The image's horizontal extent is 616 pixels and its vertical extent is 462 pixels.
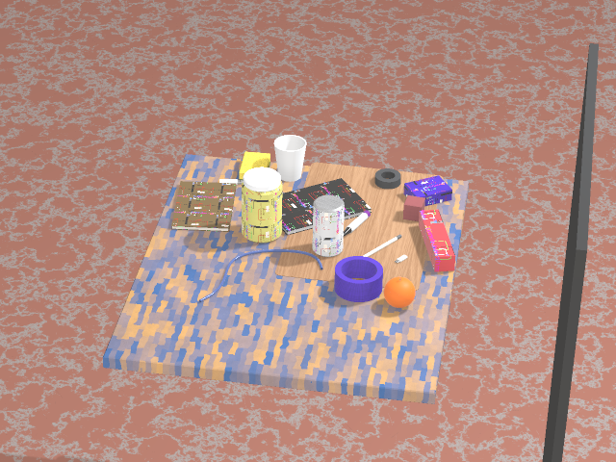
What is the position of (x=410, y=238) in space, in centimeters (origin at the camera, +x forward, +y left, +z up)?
(408.6, -22.4, -1.6)

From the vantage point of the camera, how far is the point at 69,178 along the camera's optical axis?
5922 mm

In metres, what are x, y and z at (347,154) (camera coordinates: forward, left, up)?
(6.073, -0.130, 0.249)

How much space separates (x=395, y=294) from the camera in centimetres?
383.3

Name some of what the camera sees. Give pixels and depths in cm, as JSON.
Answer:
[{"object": "box", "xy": [436, 241], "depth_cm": 400.6}]

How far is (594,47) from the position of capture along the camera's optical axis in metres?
4.046

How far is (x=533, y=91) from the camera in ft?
21.130

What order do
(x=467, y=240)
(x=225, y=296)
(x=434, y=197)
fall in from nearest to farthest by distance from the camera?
(x=225, y=296) < (x=434, y=197) < (x=467, y=240)

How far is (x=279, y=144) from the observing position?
168.19 inches

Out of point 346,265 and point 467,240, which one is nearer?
point 346,265

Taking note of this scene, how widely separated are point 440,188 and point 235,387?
43.71 inches

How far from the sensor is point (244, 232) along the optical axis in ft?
13.325

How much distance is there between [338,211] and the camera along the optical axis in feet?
12.980

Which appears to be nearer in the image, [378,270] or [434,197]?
[378,270]

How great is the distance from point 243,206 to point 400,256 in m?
0.355

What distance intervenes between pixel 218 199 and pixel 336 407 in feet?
3.298

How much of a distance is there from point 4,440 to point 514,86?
2.446 metres

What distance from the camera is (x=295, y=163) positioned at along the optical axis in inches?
166.92
